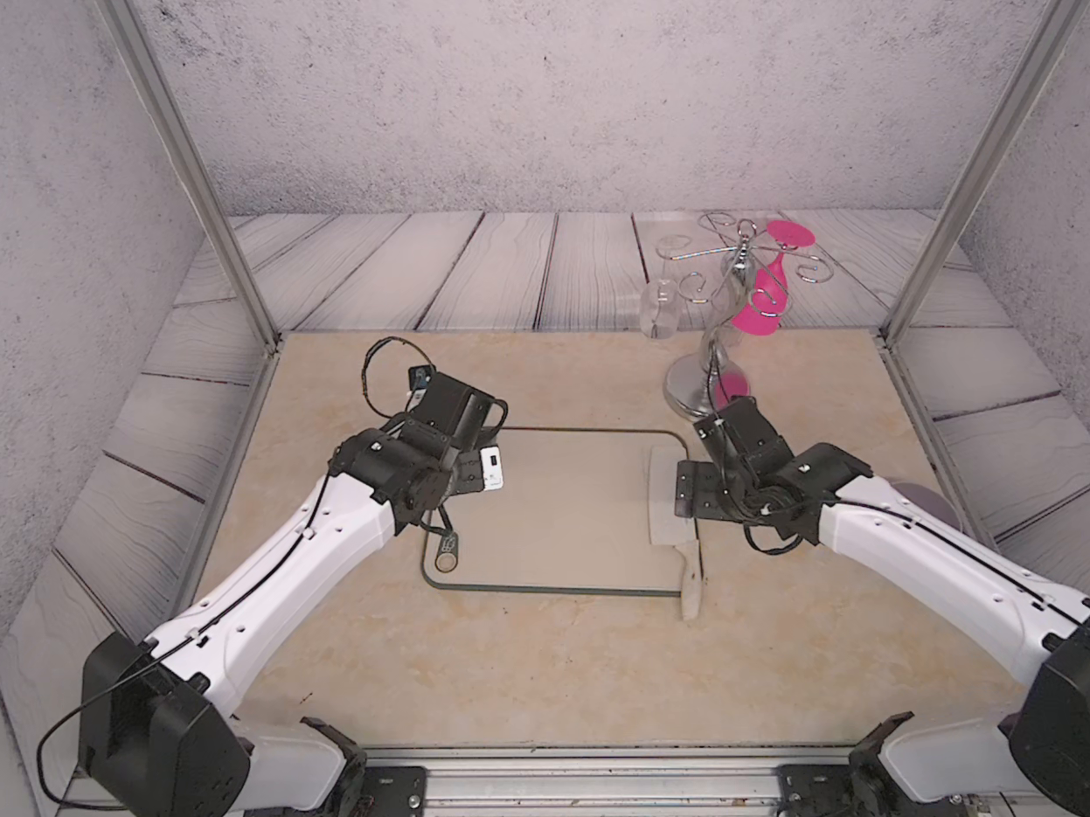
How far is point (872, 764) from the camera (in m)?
0.654
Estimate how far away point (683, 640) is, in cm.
87.5
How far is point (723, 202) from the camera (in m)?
1.063
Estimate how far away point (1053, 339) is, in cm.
88.8
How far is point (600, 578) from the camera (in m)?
0.928
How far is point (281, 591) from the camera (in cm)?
45.9
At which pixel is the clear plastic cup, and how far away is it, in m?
(658, 307), 1.087 m
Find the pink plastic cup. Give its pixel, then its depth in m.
(771, 290), 1.026 m
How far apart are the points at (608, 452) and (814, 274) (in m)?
0.407
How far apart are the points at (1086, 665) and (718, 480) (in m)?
0.376
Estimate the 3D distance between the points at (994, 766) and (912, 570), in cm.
17.1
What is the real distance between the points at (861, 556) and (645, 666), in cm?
40.4
